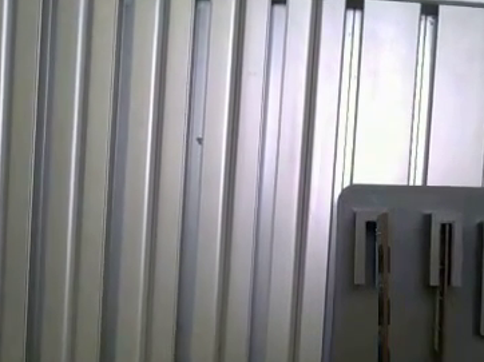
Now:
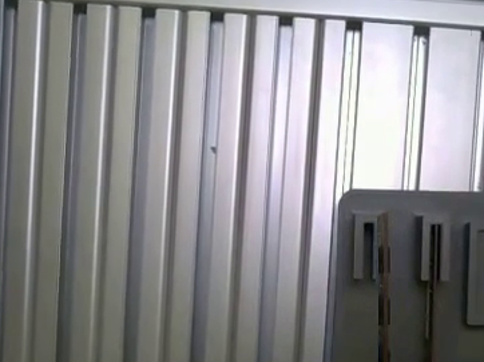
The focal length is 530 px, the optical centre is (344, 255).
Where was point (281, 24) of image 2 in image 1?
[274, 2]
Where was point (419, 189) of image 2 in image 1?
[426, 184]
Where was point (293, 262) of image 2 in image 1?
[287, 264]
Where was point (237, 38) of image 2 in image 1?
[225, 16]
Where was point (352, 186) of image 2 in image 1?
[352, 180]
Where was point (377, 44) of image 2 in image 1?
[381, 24]
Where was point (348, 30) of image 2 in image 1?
[348, 8]
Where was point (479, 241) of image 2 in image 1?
out of view
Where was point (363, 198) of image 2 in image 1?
[364, 194]
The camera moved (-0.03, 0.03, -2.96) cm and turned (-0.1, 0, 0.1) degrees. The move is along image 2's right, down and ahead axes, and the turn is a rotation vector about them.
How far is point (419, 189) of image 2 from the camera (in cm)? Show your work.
Same point in image 1: (426, 184)
Lens distortion: small
Corrected for the turn = (426, 184) rotated by (0.1, 0, -0.1) degrees = (426, 183)
Disparity in x = 426 - 419 = 7 px, too small to triangulate
Estimated depth ≈ 30.4 cm
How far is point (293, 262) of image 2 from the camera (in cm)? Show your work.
Same point in image 1: (287, 264)
Lens distortion: small
Corrected for the turn = (287, 264) rotated by (0.1, 0, -0.1) degrees = (287, 263)
Disparity in x = 287 - 293 = -6 px, too small to triangulate
Estimated depth ≈ 30.5 cm
